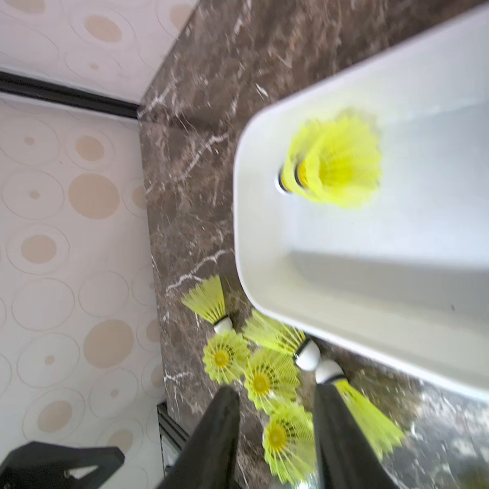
How far does the camera sit from the shuttlecock at [270, 372]?
About 339 millimeters
side-to-side offset of the shuttlecock at [270, 372] from fingertips
9 millimeters to the left
